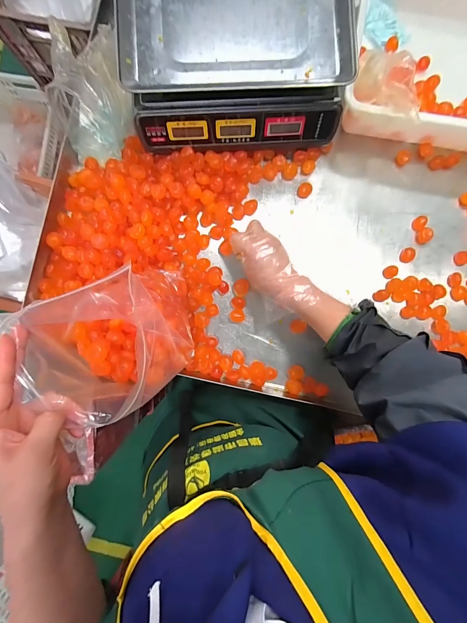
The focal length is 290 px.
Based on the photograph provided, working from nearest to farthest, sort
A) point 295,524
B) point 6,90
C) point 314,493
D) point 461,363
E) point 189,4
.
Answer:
point 295,524 < point 314,493 < point 461,363 < point 189,4 < point 6,90

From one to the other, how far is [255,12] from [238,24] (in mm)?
30

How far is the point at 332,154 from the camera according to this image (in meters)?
0.551

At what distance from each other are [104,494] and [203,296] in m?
1.420

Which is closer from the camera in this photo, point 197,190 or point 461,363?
point 461,363

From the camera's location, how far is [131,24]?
41.0 centimetres

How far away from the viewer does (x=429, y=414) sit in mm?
298

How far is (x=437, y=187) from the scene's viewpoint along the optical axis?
555mm

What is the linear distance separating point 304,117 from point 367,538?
0.536 m

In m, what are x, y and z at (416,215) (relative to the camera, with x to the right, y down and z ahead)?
(0.344, -0.181, 0.547)

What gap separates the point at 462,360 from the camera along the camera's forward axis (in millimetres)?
334

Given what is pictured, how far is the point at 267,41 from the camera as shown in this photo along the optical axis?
1.384ft

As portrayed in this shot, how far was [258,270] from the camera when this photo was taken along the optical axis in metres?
0.458

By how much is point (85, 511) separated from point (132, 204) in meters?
1.502

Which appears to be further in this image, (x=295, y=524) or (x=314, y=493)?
(x=314, y=493)

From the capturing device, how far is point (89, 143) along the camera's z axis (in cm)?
51.4

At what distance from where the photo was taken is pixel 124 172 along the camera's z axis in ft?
1.697

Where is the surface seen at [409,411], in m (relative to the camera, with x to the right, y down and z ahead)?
(0.185, 0.105, 0.305)

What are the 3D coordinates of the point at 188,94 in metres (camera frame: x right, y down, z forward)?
(-0.067, -0.322, 0.432)

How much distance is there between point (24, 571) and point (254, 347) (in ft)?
1.292

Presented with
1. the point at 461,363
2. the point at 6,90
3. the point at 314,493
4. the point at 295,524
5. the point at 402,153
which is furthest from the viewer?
the point at 6,90

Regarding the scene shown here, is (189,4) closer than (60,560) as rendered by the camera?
No

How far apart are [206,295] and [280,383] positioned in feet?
0.688
